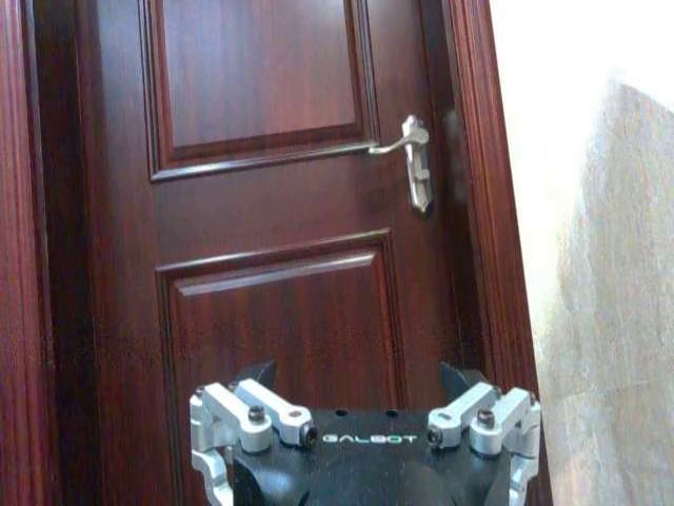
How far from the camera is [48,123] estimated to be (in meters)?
0.551

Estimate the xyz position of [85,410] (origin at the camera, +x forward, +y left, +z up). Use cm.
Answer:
(56.9, 43.3, -19.5)

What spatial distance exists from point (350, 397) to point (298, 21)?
1.841 feet

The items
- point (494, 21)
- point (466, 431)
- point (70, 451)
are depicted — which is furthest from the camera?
point (494, 21)

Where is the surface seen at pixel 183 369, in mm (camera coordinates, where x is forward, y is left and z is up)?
(621, 292, -156)

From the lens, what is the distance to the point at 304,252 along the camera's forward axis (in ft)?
2.138

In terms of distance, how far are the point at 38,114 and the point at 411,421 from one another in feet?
2.234

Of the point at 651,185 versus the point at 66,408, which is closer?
the point at 66,408

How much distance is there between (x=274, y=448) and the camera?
12.8 cm

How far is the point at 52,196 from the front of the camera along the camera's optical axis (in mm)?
544

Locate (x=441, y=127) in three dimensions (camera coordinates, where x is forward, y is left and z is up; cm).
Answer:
(65.4, -18.7, 18.4)

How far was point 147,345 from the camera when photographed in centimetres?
61.8

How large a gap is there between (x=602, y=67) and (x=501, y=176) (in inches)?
10.27

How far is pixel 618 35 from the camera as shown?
0.622 meters

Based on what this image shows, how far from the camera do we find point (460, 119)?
0.591m

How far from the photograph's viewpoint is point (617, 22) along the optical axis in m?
0.623

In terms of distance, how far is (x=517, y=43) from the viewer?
0.606 metres

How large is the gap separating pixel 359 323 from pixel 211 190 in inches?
13.32

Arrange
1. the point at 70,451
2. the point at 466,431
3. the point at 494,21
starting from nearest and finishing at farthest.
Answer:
the point at 466,431
the point at 70,451
the point at 494,21

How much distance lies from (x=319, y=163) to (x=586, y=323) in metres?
0.514

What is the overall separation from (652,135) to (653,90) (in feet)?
0.208

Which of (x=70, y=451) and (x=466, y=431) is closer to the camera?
(x=466, y=431)

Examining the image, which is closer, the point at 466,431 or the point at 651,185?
the point at 466,431
